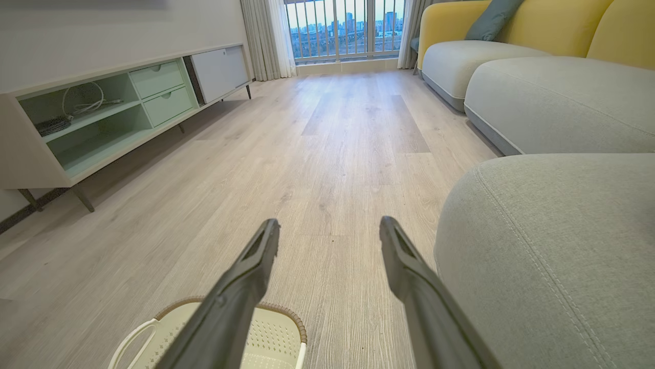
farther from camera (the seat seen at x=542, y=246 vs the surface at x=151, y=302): The surface at x=151, y=302
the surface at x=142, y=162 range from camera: 155.8 cm
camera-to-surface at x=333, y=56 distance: 394.4 cm
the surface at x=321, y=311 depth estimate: 62.9 cm
